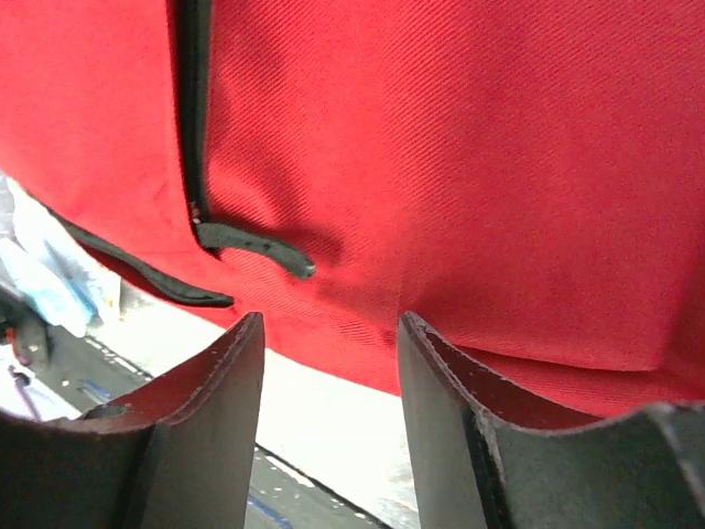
Who's farther from the camera here, the spot at (388, 299) or the spot at (635, 190)? The spot at (388, 299) is further.
Give me the range from the camera to the spot at (400, 112). (Unit: cm) A rough figure will do. It's about 14 centimetres away.
how far away is the spot at (686, 146) from the camera in this shot
(Unit: cm) A rough figure will do. The depth is 13 centimetres.
Would the spot at (359, 23) be more than 5.5 centimetres from the camera in this shot? (yes/no) yes
In this photo, does the spot at (71, 200) lie less than 10 centimetres from the point the shot was taken from? (yes/no) no
